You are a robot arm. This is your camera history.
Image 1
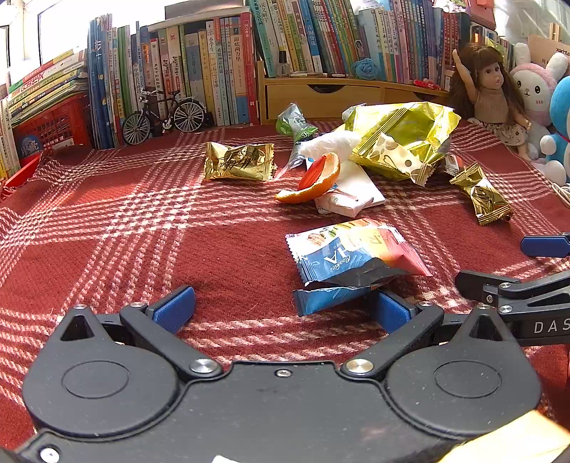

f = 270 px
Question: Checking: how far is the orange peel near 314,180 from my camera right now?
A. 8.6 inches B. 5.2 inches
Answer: A. 8.6 inches

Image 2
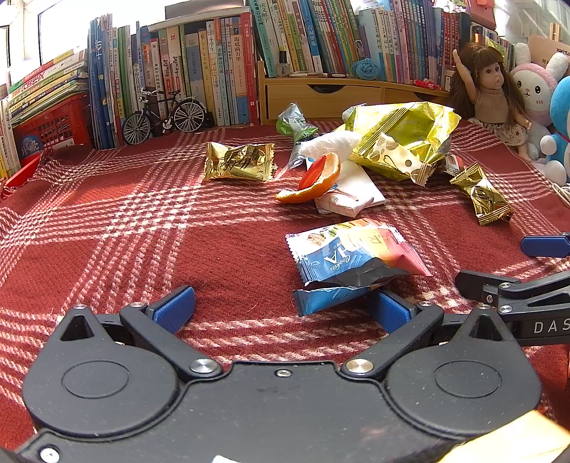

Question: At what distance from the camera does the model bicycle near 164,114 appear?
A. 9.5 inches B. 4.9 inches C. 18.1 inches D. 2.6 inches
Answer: C. 18.1 inches

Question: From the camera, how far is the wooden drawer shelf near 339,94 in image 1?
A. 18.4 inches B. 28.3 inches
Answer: A. 18.4 inches

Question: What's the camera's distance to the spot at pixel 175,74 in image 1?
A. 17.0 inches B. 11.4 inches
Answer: A. 17.0 inches

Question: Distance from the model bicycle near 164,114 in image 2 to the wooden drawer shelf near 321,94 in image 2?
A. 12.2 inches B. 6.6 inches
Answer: A. 12.2 inches

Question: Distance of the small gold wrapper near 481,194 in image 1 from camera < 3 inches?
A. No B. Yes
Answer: A. No

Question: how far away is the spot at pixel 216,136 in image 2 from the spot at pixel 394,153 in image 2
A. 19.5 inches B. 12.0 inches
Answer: B. 12.0 inches

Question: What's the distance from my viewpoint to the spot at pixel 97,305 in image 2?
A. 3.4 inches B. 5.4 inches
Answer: B. 5.4 inches

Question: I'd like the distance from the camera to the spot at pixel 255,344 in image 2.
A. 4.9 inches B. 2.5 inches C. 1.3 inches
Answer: A. 4.9 inches

